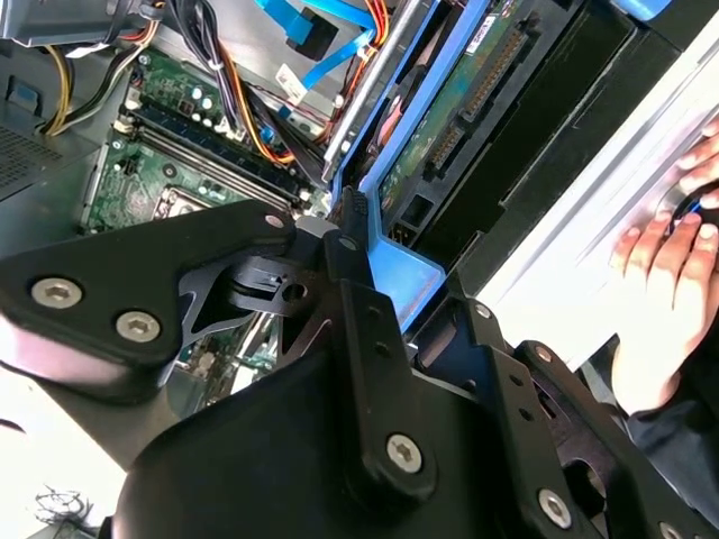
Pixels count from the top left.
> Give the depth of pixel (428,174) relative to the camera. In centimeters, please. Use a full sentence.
In this image, the depth of pixel (428,174) is roughly 14.9 centimeters.
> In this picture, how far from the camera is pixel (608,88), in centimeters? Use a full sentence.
Pixel (608,88) appears at a camera distance of 18.6 centimeters.
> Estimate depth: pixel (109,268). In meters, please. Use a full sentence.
Relative to the camera, pixel (109,268) sits at a depth of 0.076 meters.
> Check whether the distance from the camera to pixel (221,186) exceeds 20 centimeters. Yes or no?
yes
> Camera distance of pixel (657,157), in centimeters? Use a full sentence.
The z-distance from the camera to pixel (657,157) is 37.7 centimeters.
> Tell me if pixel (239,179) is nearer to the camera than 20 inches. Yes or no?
yes
